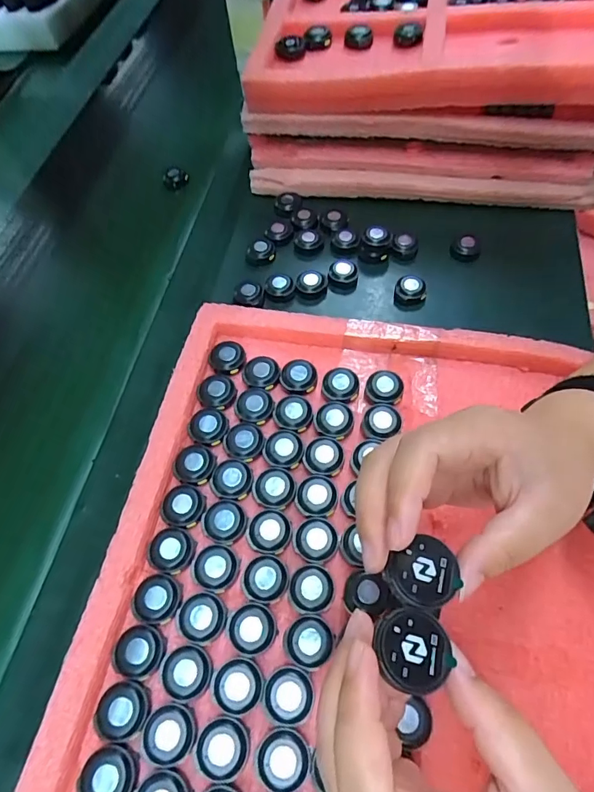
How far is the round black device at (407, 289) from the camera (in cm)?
44.1
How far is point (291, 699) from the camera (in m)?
0.27
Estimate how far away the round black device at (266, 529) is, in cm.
31.9
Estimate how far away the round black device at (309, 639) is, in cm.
28.5
